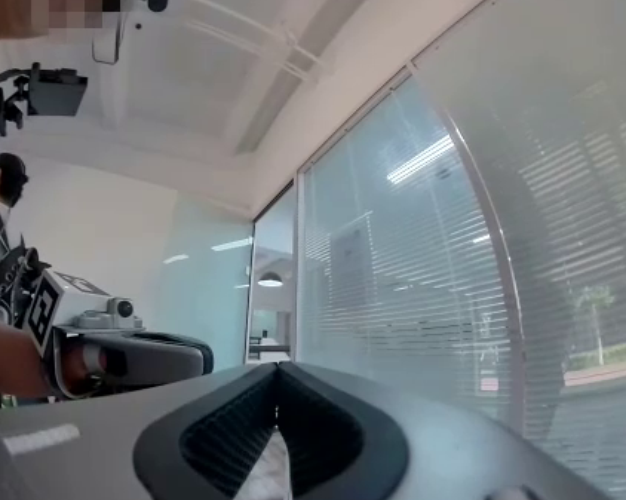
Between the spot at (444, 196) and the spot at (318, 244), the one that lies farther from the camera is the spot at (318, 244).
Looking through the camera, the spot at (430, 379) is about 62.8 centimetres away.
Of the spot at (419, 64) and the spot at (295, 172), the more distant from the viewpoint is the spot at (295, 172).
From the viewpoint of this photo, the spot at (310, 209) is 140.5 centimetres away.
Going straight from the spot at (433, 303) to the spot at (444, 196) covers 35.8 centimetres.
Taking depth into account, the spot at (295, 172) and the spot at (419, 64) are 103.7 centimetres apart.
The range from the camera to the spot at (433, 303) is 69.4 centimetres.
